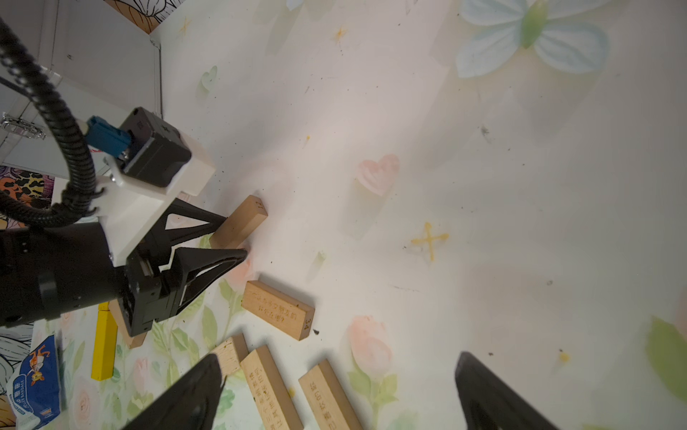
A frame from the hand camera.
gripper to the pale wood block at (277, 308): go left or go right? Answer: I'm going with left.
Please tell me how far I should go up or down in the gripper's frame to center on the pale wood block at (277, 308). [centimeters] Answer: It's 7.5 centimeters down.
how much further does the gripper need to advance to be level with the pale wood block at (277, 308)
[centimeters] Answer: I'd say 10.2 centimeters.
